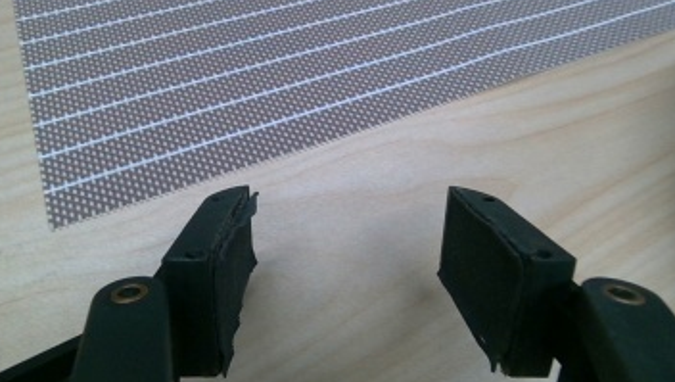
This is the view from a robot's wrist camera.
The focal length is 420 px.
- please estimate depth for point <530, 23>
- I'd estimate 16.9 centimeters.
- Say the depth of point <171, 77>.
- Maybe 14.2 centimeters.
- how far away is point <294, 47> from point <581, 96>
- My estimate is 10.5 centimeters.
- Would point <476, 48> be more than 30 centimeters from the camera in this shot? True or false?
- False
- How far off is point <499, 50> from whoever took this picture?
- It's roughly 16.0 centimeters from the lens.
